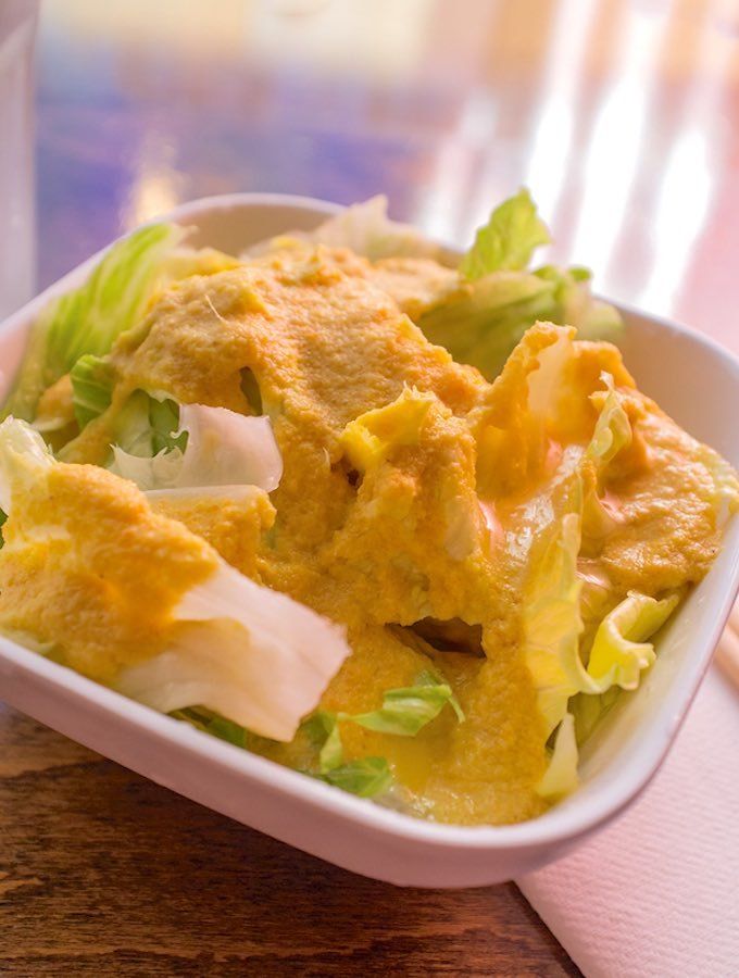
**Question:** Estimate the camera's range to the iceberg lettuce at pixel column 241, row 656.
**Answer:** 26.3 cm

